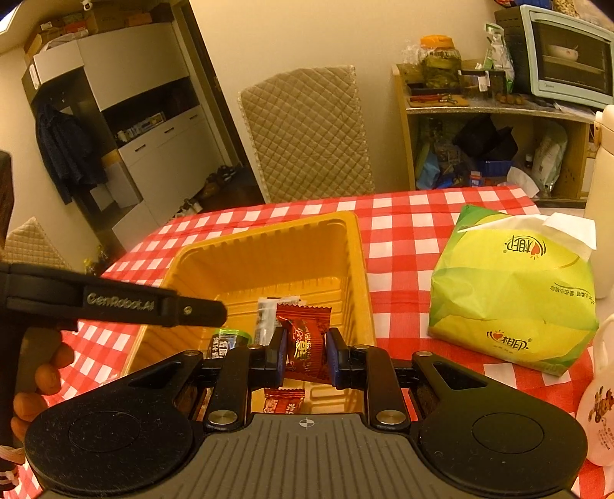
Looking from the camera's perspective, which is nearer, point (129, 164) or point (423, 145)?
point (423, 145)

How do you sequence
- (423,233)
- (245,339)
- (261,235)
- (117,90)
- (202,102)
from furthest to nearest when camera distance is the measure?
(202,102)
(117,90)
(423,233)
(261,235)
(245,339)

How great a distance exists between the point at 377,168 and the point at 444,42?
2.077ft

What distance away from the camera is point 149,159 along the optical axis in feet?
6.807

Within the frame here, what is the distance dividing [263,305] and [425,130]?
98.5 centimetres

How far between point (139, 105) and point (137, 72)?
34.7cm

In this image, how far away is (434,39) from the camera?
63.4 cm

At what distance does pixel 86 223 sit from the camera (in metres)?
1.855

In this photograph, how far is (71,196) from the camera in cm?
162.8

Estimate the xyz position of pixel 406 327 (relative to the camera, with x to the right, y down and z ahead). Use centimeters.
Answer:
(9.0, 5.6, 24.6)

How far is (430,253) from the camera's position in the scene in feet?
1.003

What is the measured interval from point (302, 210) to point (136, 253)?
0.363m

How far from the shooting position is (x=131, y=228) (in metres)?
1.985

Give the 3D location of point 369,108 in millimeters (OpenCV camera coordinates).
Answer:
(249, -626, 1003)

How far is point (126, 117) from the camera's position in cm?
194.3

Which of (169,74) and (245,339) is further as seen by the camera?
(169,74)

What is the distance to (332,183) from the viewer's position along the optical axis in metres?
1.037
